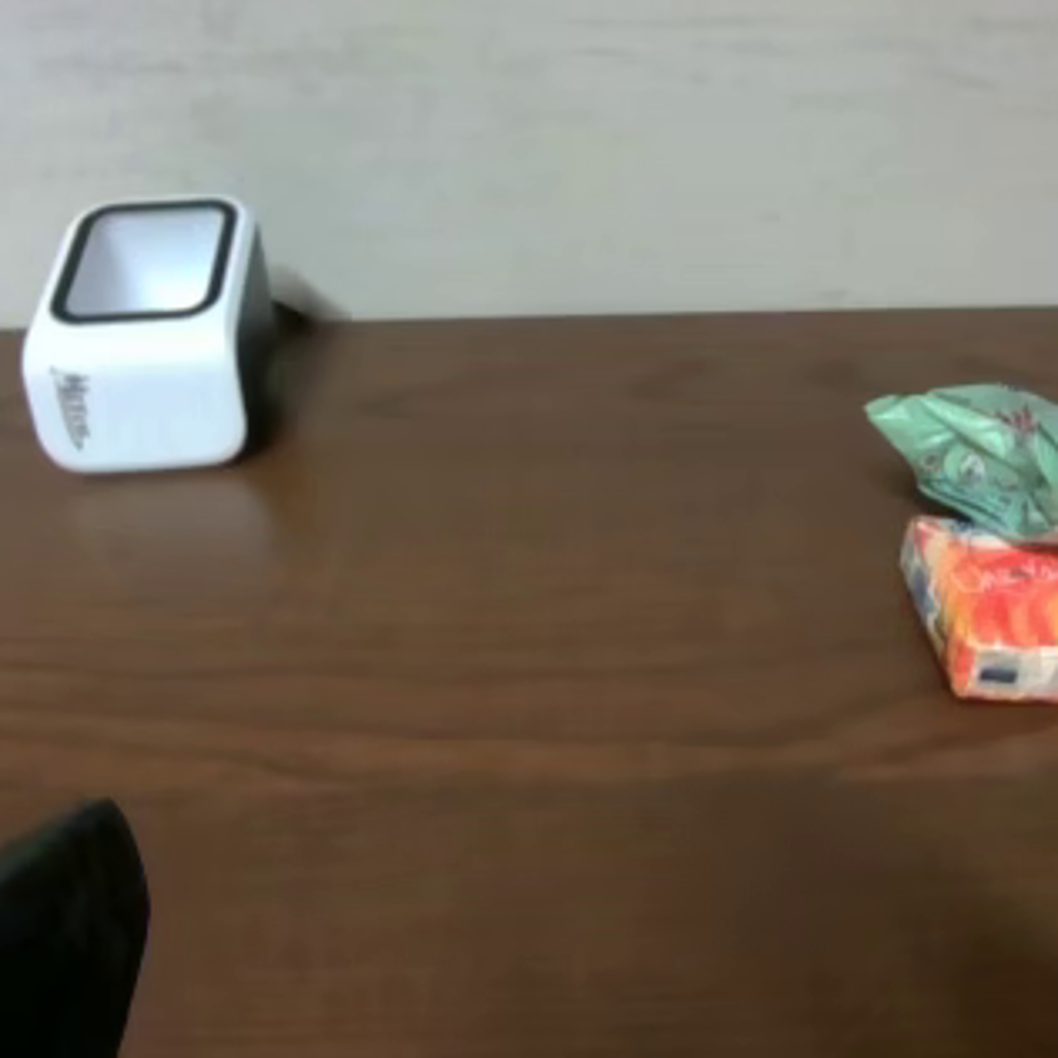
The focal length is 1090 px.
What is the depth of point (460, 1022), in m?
0.26
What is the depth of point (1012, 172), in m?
0.58
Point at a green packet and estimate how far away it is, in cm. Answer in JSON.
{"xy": [982, 446], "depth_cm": 39.1}
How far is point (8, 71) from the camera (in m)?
0.54
